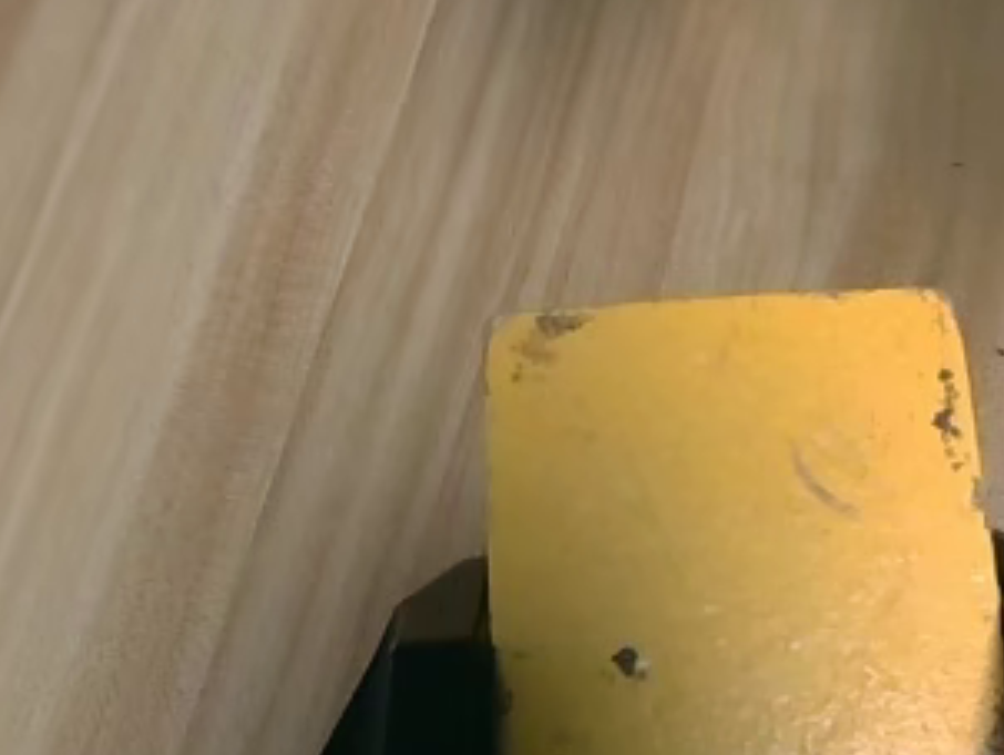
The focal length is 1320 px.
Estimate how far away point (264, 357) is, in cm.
23.9
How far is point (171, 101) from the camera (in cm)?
25.5
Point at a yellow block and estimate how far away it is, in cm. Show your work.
Pixel: (749, 550)
Edge pixels: (491, 587), (992, 551)
Span in pixels = √((992 - 491)² + (587 - 551)²) = 502 px
Real span ≈ 4.0 cm
Distance = focal length × real span / span in pixels = 1320 × 4.0 / 502 = 10.5 cm
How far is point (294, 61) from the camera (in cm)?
25.7
